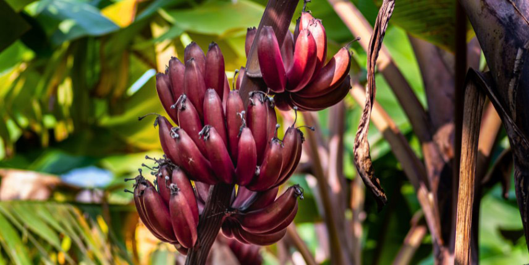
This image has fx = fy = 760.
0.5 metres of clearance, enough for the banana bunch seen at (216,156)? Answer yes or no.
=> Yes.
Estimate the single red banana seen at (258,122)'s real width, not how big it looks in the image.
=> 0.03 metres.
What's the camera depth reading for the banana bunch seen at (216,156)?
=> 1.32 metres.
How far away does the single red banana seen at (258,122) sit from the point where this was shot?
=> 1.34 metres.
